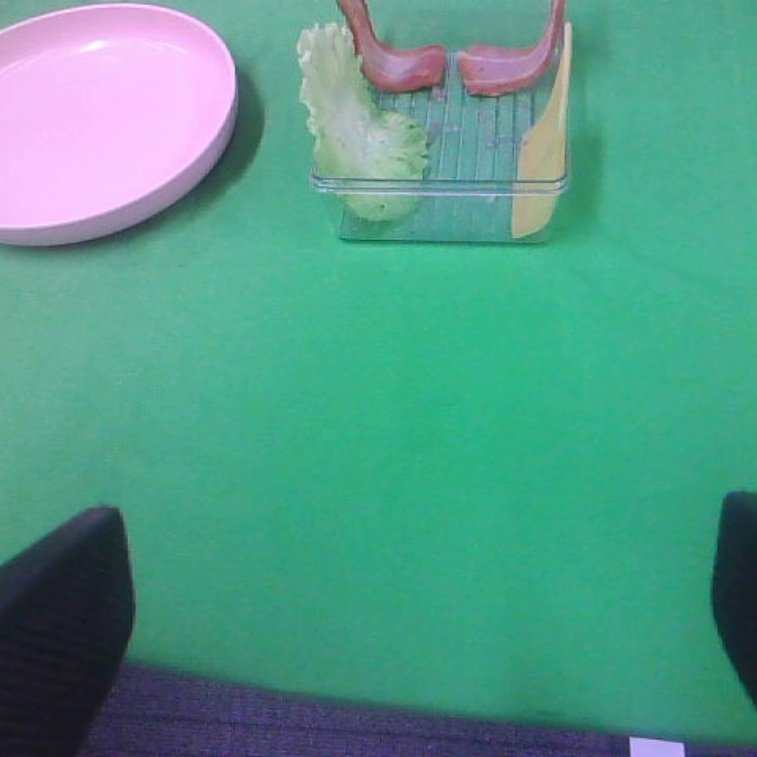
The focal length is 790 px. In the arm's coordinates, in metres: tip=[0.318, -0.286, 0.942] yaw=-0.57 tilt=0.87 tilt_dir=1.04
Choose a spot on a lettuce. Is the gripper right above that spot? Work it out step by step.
Lettuce: at (355, 128)
Where the gripper would land: (423, 694)
Offset right in the picture ≈ -0.036 m
Offset up in the picture ≈ 0.297 m
Picture right, in the arm's axes = (cos(yaw), sin(yaw)) = (cos(-0.57), sin(-0.57)) = (0.842, -0.540)
Picture up, in the arm's axes = (-sin(yaw), cos(yaw)) = (0.540, 0.842)
Move = offset right × picture right + offset up × picture up = -0.036 × (0.842, -0.540) + 0.297 × (0.540, 0.842) = (0.130, 0.270) m
Target = tip + move = (0.318, -0.286) + (0.130, 0.270) = (0.448, -0.016) m
Length of the move = √(0.130² + 0.270²) = 0.300 m
Lined up (within 0.02 m)? 0.300 ≥ 0.02, so no
